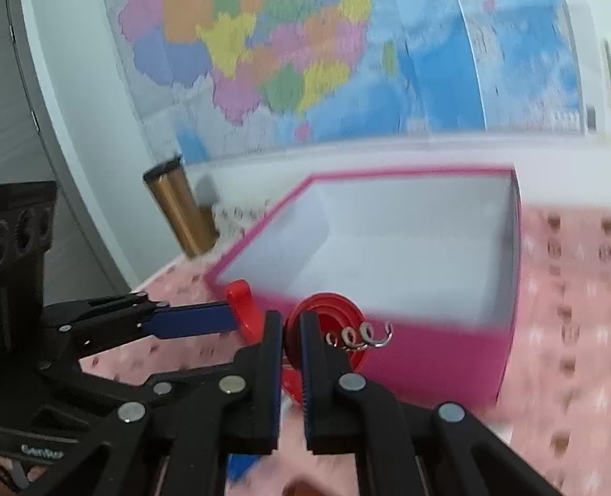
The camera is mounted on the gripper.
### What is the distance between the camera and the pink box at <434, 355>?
~20.2 centimetres

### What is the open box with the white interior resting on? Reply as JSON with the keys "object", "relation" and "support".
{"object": "open box", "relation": "on", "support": "patterned pink tablecloth"}

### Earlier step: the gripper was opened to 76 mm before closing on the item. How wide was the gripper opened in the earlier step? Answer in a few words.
76 mm

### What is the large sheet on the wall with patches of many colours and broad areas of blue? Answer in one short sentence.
It is a map.

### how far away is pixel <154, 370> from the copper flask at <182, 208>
~32.1 centimetres

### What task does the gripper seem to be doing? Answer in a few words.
Moving a red item towards the box

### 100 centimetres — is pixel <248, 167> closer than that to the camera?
Yes

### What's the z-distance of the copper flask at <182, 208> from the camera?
~58.0 centimetres

